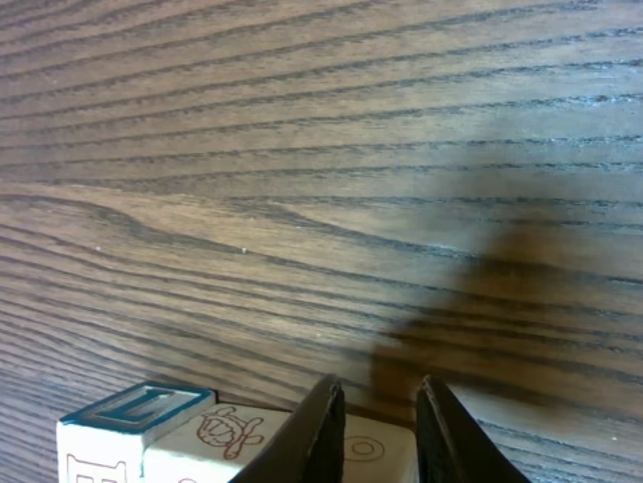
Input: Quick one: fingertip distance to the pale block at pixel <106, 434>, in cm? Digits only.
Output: 7.2
